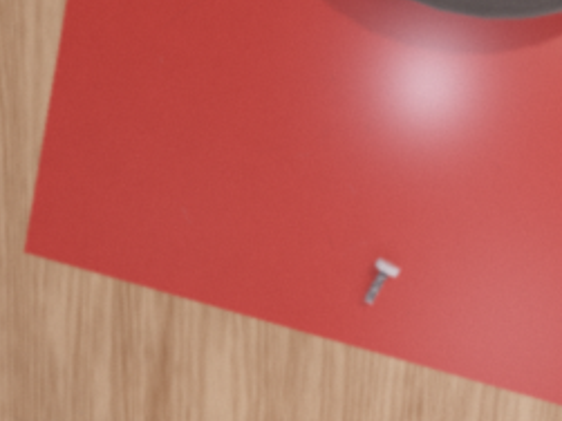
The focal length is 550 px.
distance the bolt at [379, 281] and point [457, 417]
Give it in centimeters. Just the number.
Answer:
8.8
distance camera point [294, 234]
Give it in centimeters. Just the number.
Answer:
28.6
I want to know how far the bolt at [379, 281] is from the camera. Give it in centimeters. Just the number.
Answer:
26.9
does point [180, 162] sit further than 20 cm away from the lens
Return a boolean.
Answer:
true
what depth is point [422, 113] at
Give it in centimeters. Just the number.
Answer:
26.7
